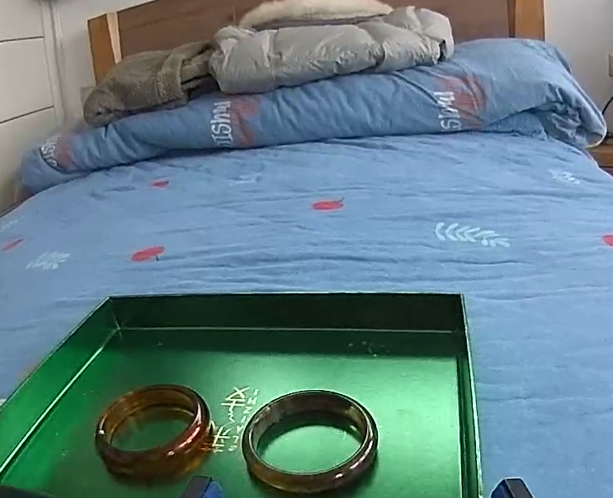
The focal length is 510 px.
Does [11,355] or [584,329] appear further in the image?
[11,355]

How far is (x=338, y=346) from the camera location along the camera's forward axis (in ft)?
1.220

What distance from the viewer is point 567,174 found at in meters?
0.847

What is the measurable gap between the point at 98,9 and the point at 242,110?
3.340 ft

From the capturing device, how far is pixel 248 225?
67.5 cm

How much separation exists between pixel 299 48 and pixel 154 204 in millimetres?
590

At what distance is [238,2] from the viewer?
5.273 ft

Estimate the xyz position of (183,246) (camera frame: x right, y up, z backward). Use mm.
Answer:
(-155, 7, -633)

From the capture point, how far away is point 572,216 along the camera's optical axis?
615mm

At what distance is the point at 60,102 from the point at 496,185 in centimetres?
178.9

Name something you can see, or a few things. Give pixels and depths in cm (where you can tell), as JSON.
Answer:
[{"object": "green tray", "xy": [57, 367], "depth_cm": 35.2}, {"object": "darker brown bangle", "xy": [310, 443]}, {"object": "amber bangle", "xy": [153, 430]}]

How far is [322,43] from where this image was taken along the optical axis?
1196 millimetres

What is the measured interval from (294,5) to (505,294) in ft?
3.829

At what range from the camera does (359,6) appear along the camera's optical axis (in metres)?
1.334

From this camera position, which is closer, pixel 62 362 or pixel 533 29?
pixel 62 362

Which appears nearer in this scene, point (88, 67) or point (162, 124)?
point (162, 124)

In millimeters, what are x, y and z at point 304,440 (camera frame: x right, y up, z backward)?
(-2, -111, -281)

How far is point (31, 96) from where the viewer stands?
169.6 centimetres
